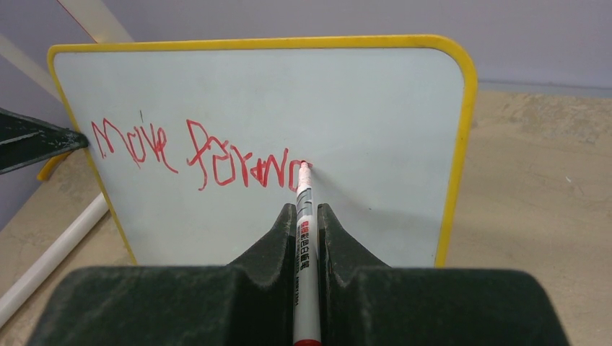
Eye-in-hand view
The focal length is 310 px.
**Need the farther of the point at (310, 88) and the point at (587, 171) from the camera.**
the point at (587, 171)

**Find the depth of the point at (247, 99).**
about 21.0 cm

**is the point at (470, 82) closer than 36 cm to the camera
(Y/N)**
Y

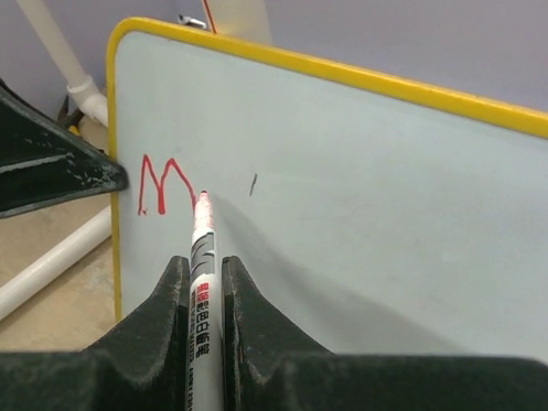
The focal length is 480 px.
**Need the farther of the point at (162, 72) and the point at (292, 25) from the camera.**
the point at (292, 25)

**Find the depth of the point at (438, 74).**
about 54.0 cm

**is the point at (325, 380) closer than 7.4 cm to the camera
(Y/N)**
Y

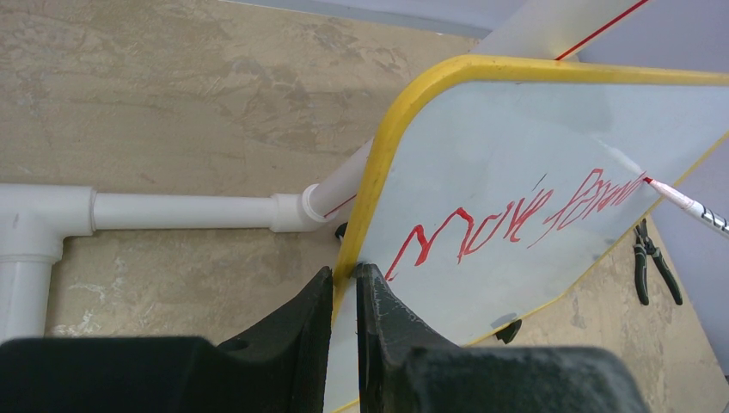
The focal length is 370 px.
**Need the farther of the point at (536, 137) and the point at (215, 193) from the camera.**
the point at (215, 193)

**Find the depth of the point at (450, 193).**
about 14.5 cm

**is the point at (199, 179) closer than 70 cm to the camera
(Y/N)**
Y

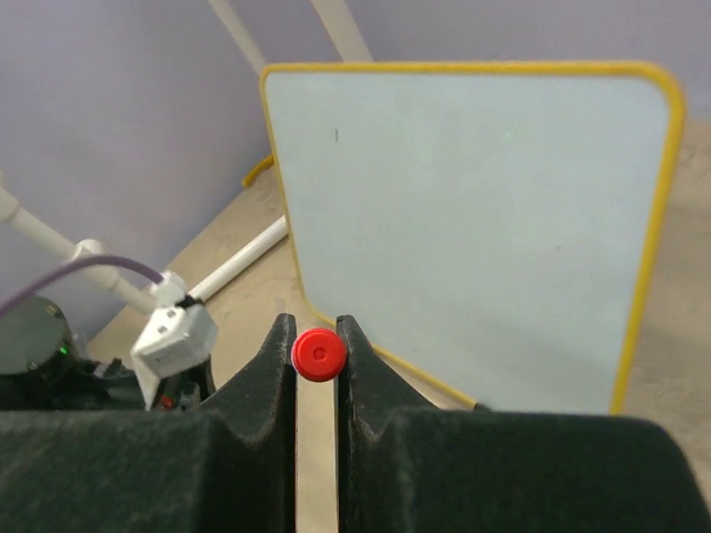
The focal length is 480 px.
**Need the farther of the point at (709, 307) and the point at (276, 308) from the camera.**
the point at (276, 308)

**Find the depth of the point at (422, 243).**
about 38.6 cm

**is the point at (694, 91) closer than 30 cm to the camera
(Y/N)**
N

